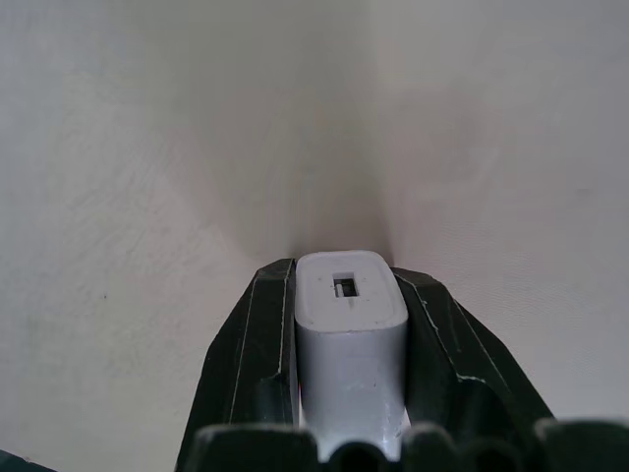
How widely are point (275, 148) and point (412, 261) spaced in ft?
0.15

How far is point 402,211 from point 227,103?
1.93 inches

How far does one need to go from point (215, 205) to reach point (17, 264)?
61 millimetres

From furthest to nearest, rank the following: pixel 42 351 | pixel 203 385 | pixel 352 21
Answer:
1. pixel 42 351
2. pixel 352 21
3. pixel 203 385

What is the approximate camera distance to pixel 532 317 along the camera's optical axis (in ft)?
0.35

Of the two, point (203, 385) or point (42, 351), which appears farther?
point (42, 351)

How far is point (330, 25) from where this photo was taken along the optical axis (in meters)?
0.08

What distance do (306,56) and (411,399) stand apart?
74mm

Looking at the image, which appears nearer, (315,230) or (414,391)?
(414,391)

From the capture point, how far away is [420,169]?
0.09 metres

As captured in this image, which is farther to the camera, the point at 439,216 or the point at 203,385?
the point at 439,216

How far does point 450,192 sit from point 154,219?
0.07 metres

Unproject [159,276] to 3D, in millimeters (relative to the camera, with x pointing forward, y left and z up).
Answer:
(107, 41, -11)

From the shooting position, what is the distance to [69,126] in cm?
9.0

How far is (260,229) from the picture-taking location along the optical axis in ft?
0.33

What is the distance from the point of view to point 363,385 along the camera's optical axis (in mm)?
75

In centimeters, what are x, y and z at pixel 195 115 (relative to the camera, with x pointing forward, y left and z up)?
(8.9, 2.6, 2.7)

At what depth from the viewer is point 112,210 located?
0.324 feet

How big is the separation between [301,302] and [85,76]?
0.07 metres

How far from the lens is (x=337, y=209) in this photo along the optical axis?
3.86 inches

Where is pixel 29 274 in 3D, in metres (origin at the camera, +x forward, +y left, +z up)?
(0.109, 0.079, -0.011)

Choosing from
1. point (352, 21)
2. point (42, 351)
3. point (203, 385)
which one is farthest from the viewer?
point (42, 351)

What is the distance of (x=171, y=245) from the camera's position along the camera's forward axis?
10.3 cm
